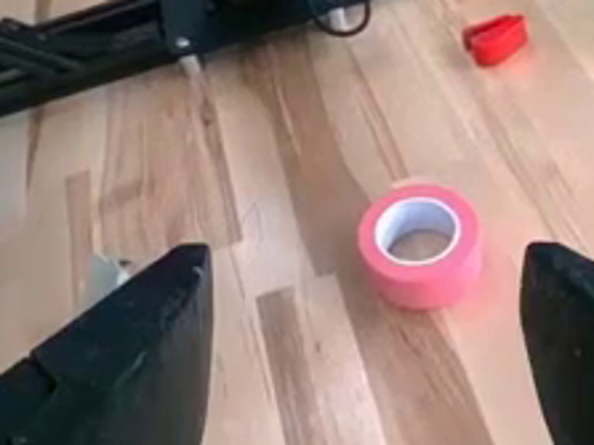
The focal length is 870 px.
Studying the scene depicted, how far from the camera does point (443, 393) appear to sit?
40.7 centimetres

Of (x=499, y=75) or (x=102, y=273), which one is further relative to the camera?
(x=499, y=75)

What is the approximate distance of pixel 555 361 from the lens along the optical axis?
97mm

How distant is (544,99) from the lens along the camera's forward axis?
0.508 metres

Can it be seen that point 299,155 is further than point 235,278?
Yes

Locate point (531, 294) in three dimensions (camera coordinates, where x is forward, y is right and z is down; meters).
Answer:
(0.103, 0.028, 0.008)

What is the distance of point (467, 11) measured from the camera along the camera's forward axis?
57.7cm

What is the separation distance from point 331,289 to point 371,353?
0.045 meters

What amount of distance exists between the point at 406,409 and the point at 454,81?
22.2 cm

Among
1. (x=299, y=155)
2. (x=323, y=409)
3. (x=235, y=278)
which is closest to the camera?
(x=323, y=409)

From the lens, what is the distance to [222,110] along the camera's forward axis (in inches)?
22.47

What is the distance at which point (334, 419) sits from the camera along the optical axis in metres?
0.411

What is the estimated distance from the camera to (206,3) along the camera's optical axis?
60.8cm

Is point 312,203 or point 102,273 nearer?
point 102,273

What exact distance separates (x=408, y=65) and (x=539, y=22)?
0.295 feet

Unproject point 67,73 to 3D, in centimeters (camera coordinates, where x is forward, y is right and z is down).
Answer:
(60.8, -16.3, -10.7)

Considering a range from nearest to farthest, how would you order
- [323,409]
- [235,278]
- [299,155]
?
[323,409] → [235,278] → [299,155]

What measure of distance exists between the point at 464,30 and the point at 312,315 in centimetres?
21.8

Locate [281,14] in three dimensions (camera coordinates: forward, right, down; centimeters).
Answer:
(59.1, -1.1, -14.5)

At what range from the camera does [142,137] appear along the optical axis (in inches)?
22.50

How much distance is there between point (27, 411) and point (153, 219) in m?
0.458

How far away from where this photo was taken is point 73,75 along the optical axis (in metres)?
0.610

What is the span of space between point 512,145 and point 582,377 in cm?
41.5
